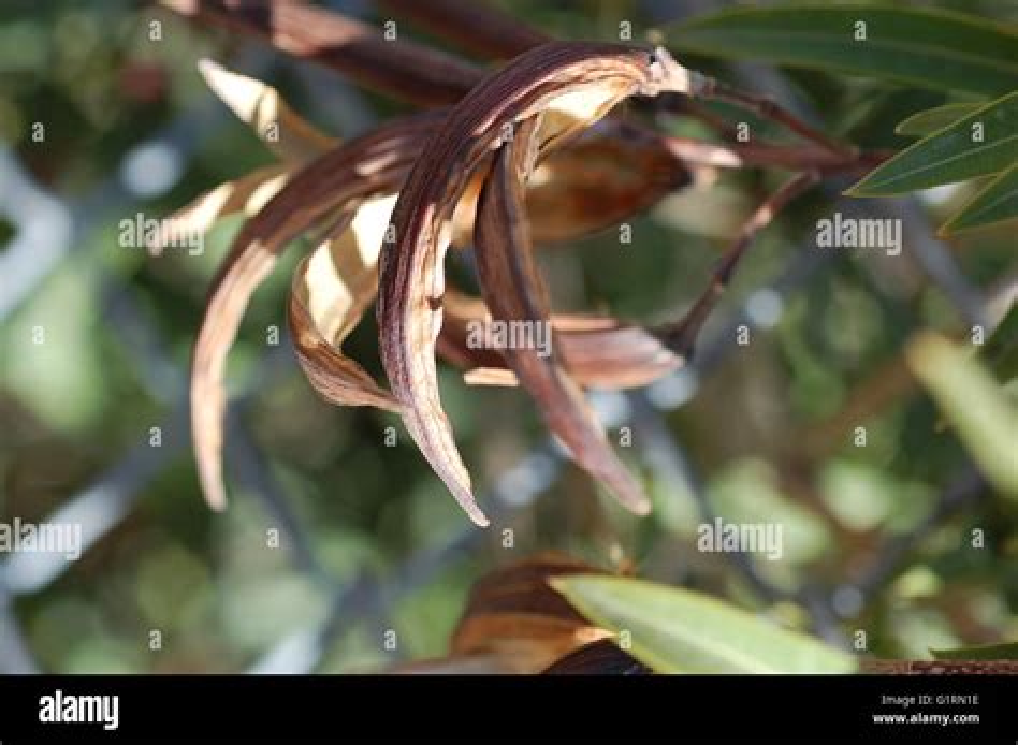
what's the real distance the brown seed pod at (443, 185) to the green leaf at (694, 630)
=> Looks like 3.7 inches.
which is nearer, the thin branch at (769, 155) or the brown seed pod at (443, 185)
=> The brown seed pod is nearer.
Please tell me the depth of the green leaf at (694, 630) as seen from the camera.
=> 16.4 inches or so.
